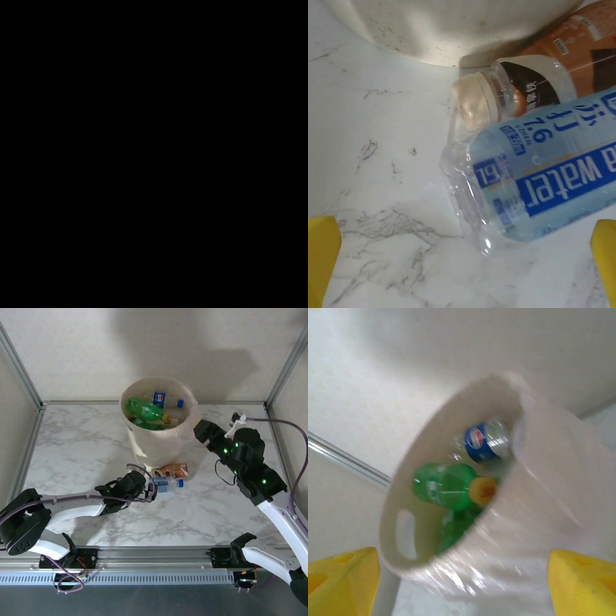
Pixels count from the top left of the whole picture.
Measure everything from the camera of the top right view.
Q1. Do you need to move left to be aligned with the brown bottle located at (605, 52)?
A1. No.

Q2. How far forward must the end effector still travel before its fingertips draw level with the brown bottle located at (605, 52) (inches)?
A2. 3.0 inches.

